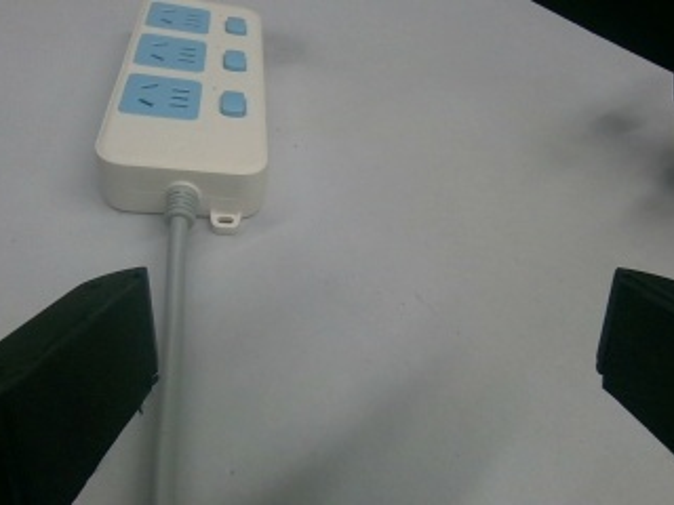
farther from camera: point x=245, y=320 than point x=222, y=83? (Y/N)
N
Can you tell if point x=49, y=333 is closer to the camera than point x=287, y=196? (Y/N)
Y
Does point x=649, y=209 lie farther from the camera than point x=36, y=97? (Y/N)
Y
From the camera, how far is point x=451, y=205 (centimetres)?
25.3 centimeters
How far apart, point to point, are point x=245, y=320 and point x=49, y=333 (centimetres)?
11.4 centimeters
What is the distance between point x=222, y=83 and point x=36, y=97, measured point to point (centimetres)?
9.8 centimeters
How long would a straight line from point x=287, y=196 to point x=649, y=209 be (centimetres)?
24.1 centimeters
